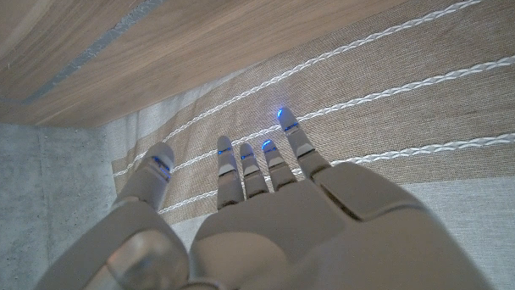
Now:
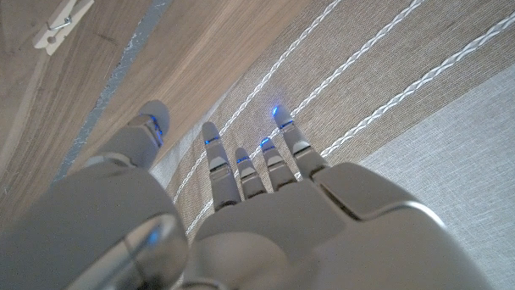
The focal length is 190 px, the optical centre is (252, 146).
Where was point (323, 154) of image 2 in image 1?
hidden
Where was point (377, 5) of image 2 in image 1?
[417, 58]
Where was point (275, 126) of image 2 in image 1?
[277, 123]
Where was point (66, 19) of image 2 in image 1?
out of view
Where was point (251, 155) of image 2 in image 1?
[244, 138]
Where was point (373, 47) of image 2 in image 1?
[394, 96]
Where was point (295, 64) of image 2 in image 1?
[318, 74]
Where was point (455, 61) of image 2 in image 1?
[457, 147]
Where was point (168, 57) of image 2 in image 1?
[199, 13]
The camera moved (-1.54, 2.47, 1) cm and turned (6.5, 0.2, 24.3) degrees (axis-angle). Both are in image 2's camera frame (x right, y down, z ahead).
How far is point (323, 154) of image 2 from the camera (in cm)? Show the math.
In image 1: hidden, so can't triangulate
Depth ~ 40.5 cm
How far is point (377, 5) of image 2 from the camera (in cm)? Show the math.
In image 1: (417, 58)
Lens distortion: small, but non-square pixels can throw off triangulation
Depth ~ 34.6 cm
